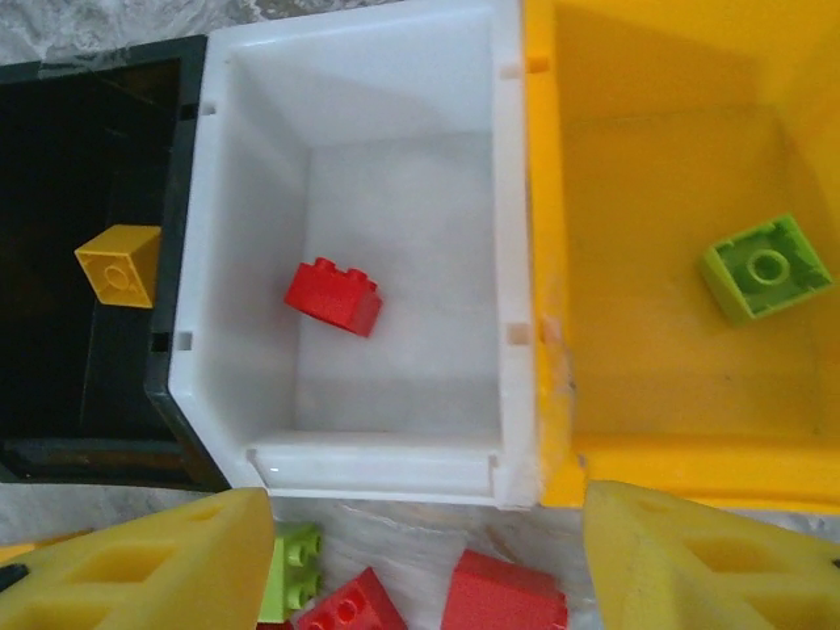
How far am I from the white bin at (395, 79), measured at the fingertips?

About 0.179m

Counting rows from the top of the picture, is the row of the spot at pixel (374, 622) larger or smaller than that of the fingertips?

Larger

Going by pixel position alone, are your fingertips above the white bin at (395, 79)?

No

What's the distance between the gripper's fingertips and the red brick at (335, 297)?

About 0.135m

